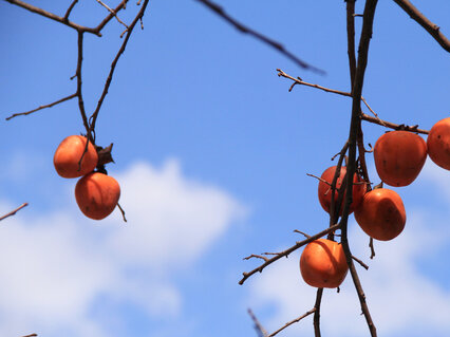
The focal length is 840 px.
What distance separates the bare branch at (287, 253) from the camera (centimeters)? roughly 104.1 centimeters
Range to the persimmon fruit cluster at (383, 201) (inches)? roughly 42.2 inches
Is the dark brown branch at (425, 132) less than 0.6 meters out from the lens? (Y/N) N
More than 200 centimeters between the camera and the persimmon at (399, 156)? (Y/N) N
